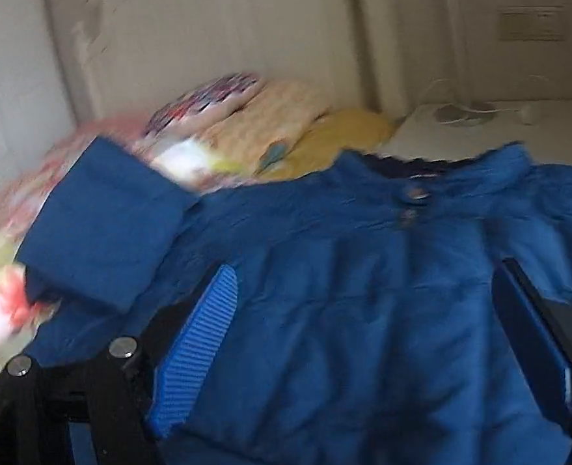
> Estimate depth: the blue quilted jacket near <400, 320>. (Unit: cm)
About 20.5 cm.
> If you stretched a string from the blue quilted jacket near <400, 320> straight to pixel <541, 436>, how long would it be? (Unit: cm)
It comes to 9.6 cm.
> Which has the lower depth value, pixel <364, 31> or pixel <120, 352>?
It looks like pixel <120, 352> is nearer.
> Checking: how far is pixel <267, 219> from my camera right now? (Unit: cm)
Somewhere near 36.3 cm.
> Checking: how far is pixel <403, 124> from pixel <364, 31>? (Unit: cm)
Best guess: 27.9 cm.
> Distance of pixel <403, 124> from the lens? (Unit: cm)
Looks like 92.9 cm.
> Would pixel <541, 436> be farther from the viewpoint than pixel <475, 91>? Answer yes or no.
no
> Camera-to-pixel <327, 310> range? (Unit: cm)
The depth is 23.2 cm.
